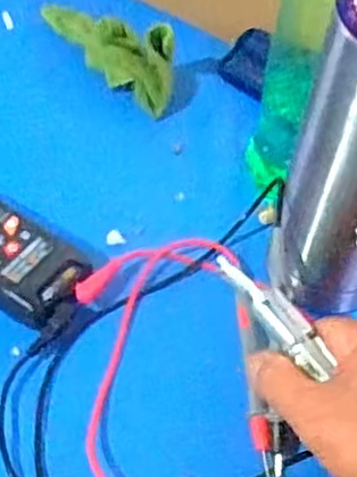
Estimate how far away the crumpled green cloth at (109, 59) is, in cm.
59.3
